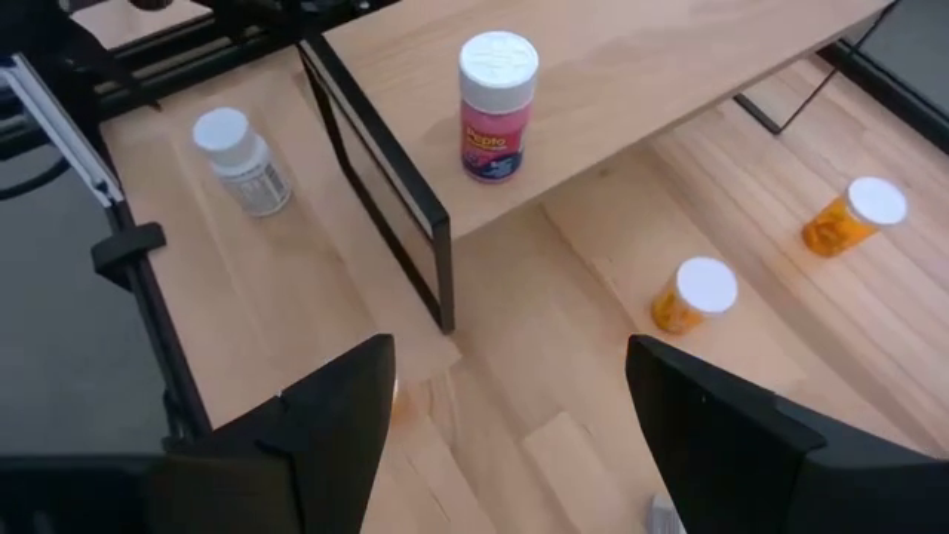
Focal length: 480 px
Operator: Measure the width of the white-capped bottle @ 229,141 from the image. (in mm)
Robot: Approx. 46 mm
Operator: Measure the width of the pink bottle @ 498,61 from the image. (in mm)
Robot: Approx. 34 mm
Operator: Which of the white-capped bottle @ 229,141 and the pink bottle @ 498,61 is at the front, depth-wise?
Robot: The pink bottle
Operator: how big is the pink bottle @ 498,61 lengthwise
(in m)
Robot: Approx. 0.081 m
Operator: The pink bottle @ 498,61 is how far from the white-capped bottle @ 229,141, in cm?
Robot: Approx. 24.6 cm
